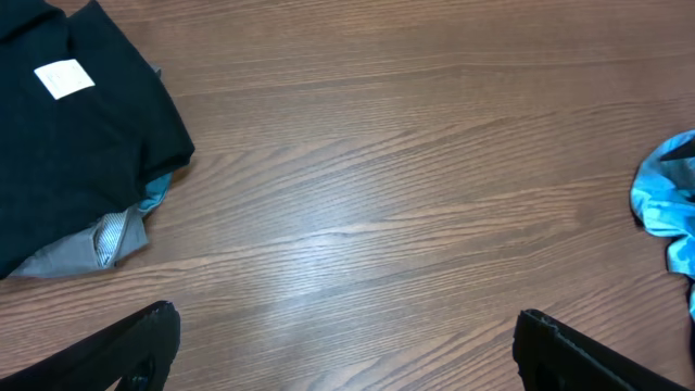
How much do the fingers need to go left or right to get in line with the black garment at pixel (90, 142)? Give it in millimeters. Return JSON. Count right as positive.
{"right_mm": -221}
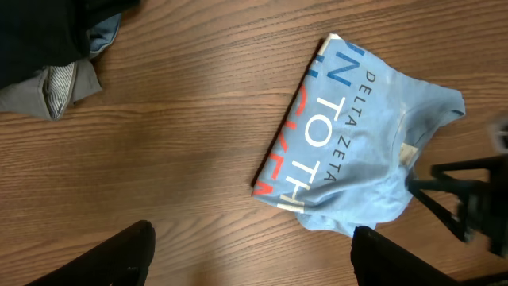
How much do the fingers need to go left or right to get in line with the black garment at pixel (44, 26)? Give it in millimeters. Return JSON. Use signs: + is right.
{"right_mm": -143}
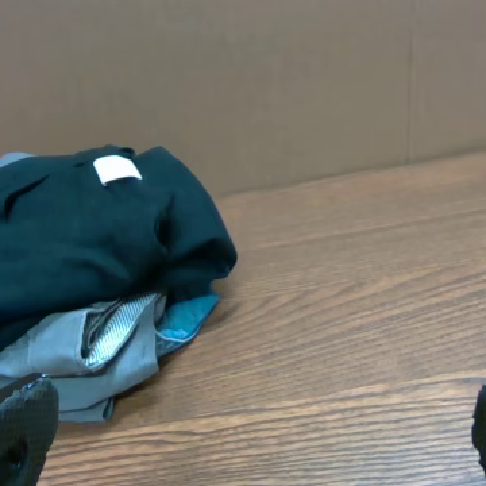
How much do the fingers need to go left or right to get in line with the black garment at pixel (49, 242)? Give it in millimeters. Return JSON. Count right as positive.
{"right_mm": -149}
